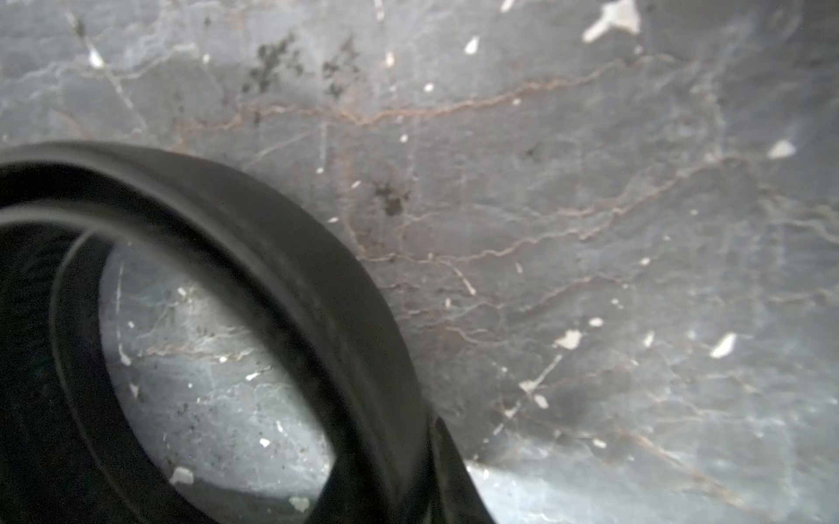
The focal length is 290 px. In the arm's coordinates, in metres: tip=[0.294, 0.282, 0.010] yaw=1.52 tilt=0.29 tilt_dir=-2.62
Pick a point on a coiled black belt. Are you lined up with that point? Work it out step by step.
Coiled black belt: at (383, 422)
Where the gripper would land: (409, 427)
Error right in the image ≈ 0.000 m
Error up in the image ≈ 0.028 m
Image right, in the arm's axes = (cos(yaw), sin(yaw)) = (cos(1.52), sin(1.52)) = (0.051, 0.999)
Image up, in the arm's axes = (-sin(yaw), cos(yaw)) = (-0.999, 0.051)
Move = error right * image right + error up * image up = 0.000 * (0.051, 0.999) + 0.028 * (-0.999, 0.051) = (-0.028, 0.001) m
New position = tip + move = (0.294, 0.282) + (-0.028, 0.001) = (0.266, 0.283) m
Distance to move = sqrt((-0.028)^2 + 0.001^2) = 0.028 m
Lined up (within 0.02 m)? 0.028 >= 0.02, so no
